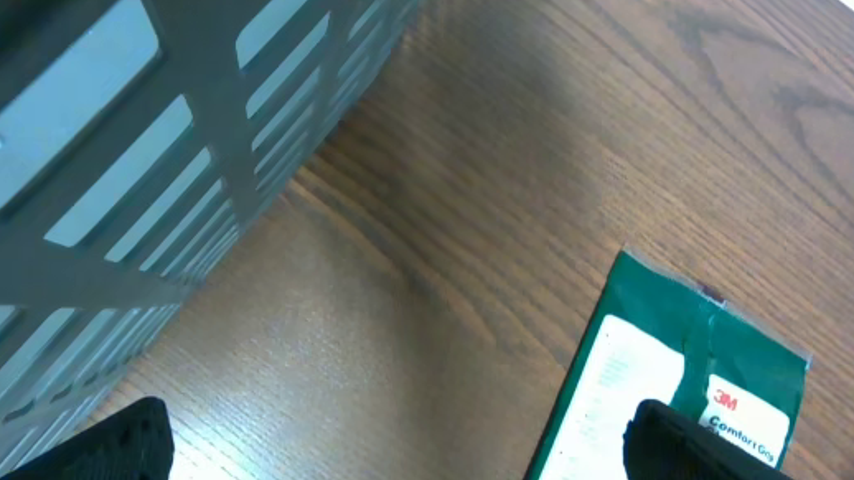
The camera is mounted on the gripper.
Sideways distance, fingertips to the green pack? Report lengths in centimetres.
Answer:
Something like 15.9 cm to the right.
The green pack: how far in front of the fingers, along the direction the hand points? Report lengths in centimetres.
Answer:
Approx. 17.6 cm.
